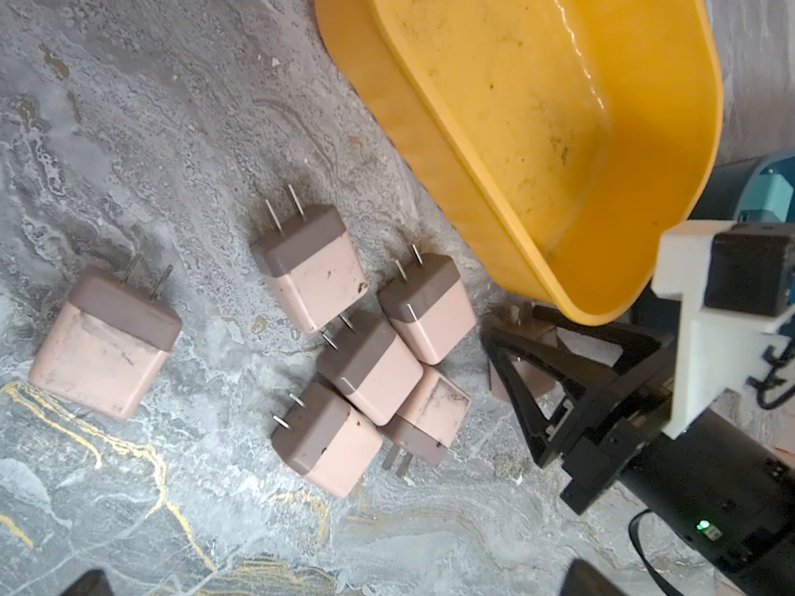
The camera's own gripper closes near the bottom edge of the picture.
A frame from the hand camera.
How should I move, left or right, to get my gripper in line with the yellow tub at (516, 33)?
right
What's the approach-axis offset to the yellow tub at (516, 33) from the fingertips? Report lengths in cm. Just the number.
23.9
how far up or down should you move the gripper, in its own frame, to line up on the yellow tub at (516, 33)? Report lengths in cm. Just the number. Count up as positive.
11.0
